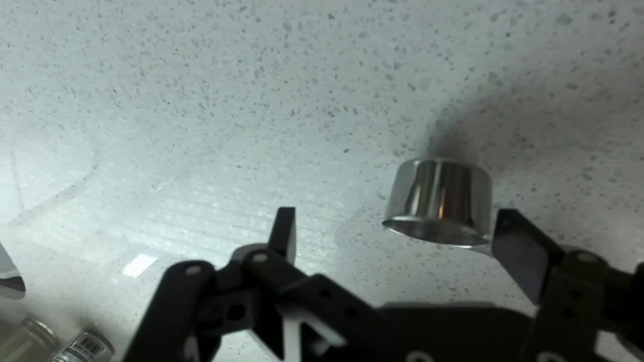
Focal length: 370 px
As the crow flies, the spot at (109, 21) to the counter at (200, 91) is 7.3 centimeters.
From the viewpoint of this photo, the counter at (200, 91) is 23.7 centimeters away.
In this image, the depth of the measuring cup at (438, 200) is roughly 16.7 centimeters.
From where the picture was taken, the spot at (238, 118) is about 23.8 centimeters away.
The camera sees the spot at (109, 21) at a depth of 23.5 centimeters.
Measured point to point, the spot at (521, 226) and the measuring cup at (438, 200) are 3.7 centimeters apart.
